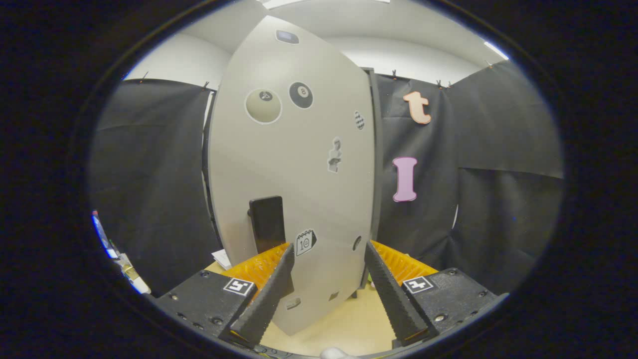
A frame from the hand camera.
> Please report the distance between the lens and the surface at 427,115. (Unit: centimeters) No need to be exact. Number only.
80
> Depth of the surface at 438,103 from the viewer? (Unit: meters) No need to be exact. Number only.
0.76
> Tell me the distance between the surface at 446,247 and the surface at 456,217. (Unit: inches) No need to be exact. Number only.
11
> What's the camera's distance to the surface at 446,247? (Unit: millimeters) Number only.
839
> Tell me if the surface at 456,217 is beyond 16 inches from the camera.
yes
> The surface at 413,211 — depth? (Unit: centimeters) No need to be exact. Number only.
89
